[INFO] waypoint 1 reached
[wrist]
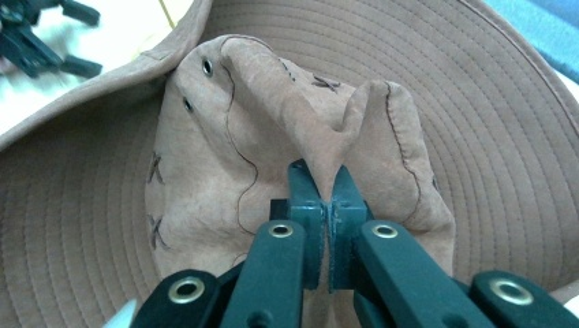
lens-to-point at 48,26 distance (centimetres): 41
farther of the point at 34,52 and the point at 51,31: point at 51,31
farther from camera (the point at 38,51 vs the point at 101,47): point at 101,47
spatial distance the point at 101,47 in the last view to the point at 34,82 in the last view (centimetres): 10
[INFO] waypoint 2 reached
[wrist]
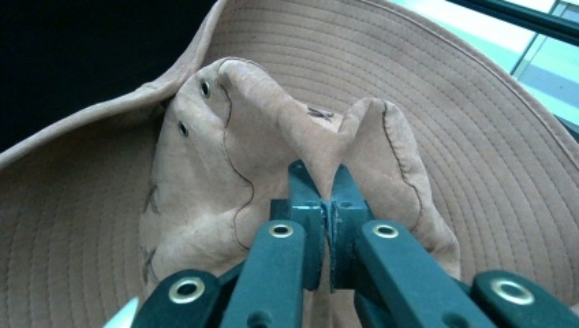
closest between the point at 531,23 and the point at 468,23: point at 531,23
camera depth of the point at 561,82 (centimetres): 112
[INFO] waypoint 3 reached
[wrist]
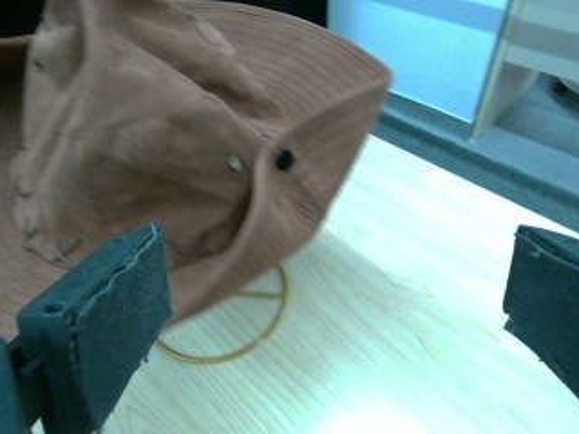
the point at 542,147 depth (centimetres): 147
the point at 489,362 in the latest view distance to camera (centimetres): 36
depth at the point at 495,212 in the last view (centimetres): 49
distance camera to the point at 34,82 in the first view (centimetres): 39
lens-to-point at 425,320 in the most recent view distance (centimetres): 39
